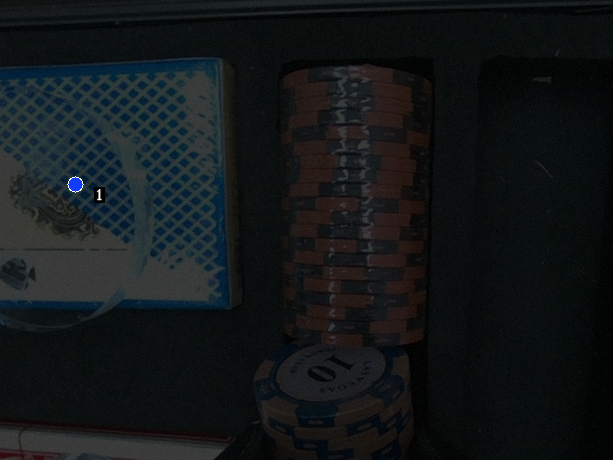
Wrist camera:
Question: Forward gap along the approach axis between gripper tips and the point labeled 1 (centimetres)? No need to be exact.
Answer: 4 cm

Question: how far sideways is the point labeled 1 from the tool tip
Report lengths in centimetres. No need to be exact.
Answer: 7 cm to the left

